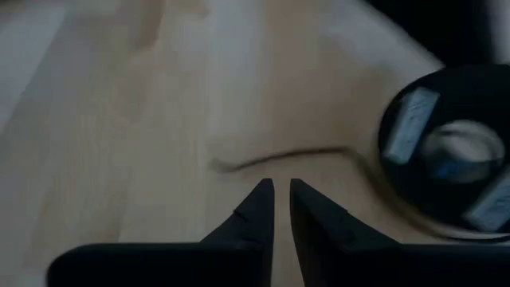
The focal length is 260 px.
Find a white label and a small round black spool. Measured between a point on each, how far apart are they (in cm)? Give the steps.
White label: pixel (420, 100), depth ≈ 11.3 cm
Small round black spool: pixel (472, 87), depth ≈ 10.7 cm
Offset in the image plane ≈ 1.9 cm
Depth offset = 11.3 - 10.7 = 0.6 cm
Straight-line distance = sqrt(offset in the image plane^2 + depth offset^2) = sqrt(1.9^2 + 0.6^2) = 2.0 cm
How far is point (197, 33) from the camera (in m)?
0.216
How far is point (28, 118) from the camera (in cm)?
16.7
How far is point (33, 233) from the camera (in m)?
0.127
